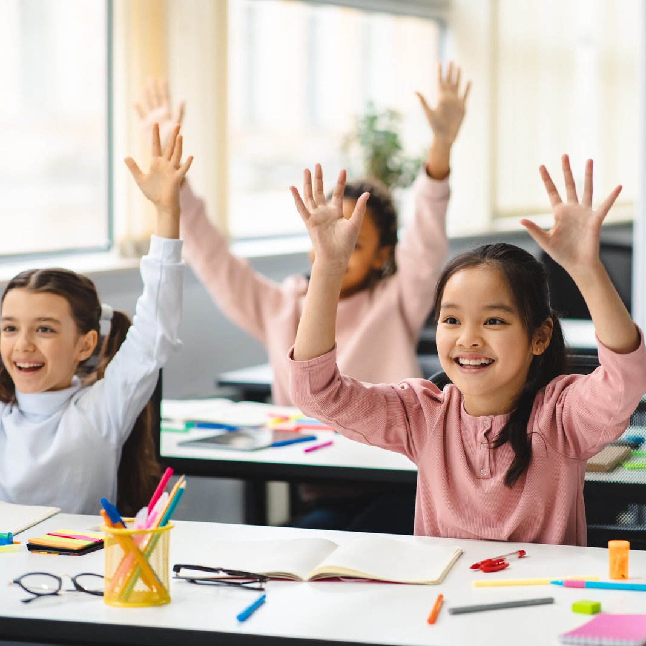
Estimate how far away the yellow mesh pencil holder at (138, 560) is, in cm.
312.5
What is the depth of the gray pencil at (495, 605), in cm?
311.5
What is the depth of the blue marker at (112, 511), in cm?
319.4
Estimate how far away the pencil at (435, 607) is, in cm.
308.6
